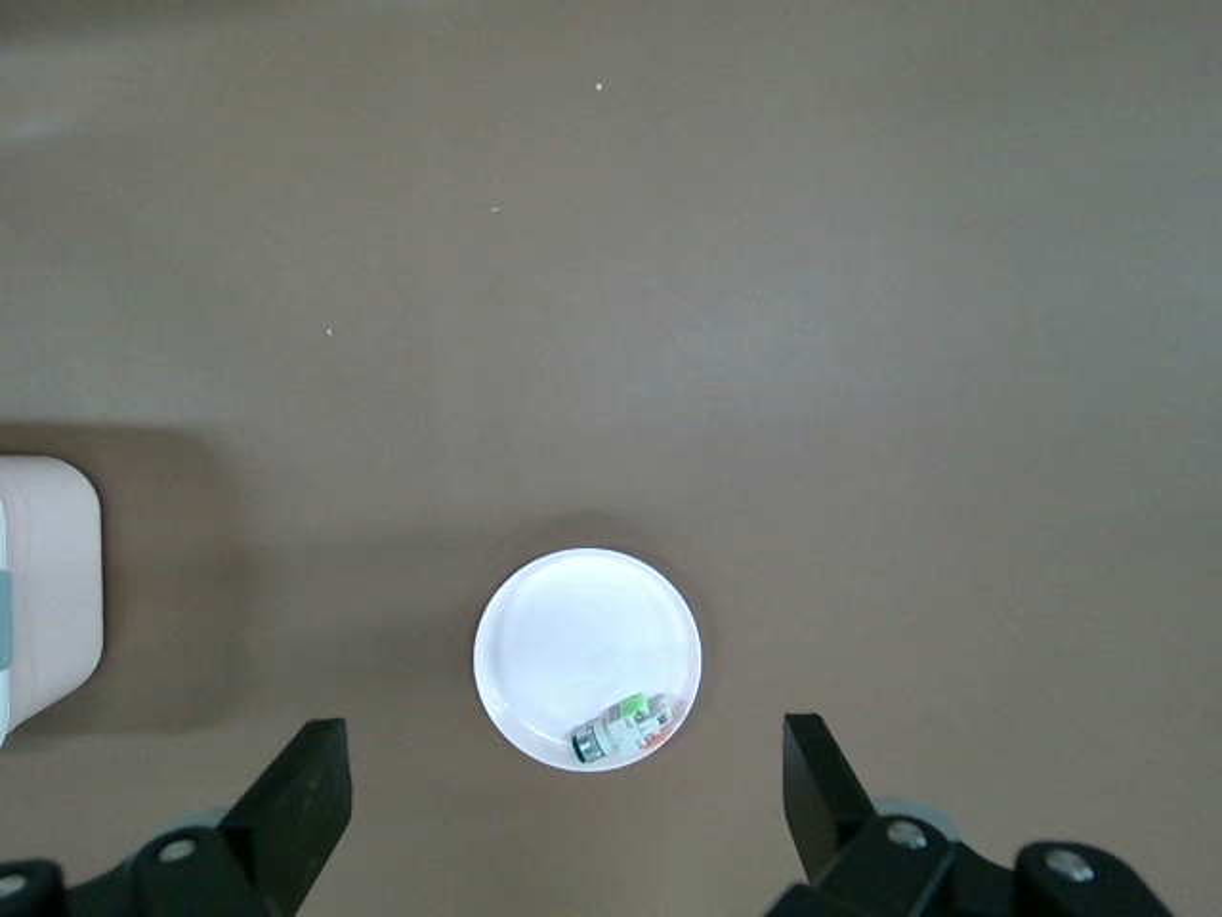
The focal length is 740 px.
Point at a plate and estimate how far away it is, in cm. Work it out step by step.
Pixel: (587, 640)
Endpoints: (474, 660), (699, 660)
Apparent span = 699 - 474 = 225 px
True span ≈ 18.4 cm
Distance from the camera = focal length · true span / apparent span = 740 · 18.4 / 225 = 60.5 cm
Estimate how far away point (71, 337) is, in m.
0.60
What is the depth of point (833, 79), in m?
0.59
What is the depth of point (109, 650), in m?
0.61
